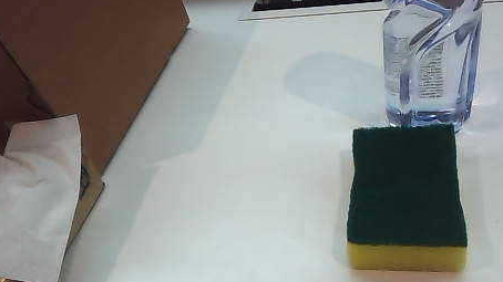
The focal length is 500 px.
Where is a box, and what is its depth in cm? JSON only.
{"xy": [31, 27], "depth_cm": 35.7}
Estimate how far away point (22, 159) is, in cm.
37.5
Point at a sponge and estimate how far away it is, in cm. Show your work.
Location: (404, 215)
Edge pixels: (350, 197), (459, 197)
Apparent size = 459 − 350 = 109 px
True size ≈ 6.6 cm
Distance = focal length × true size / apparent size = 500 × 6.6 / 109 = 30.3 cm
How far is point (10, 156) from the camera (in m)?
0.38
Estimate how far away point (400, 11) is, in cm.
31.4
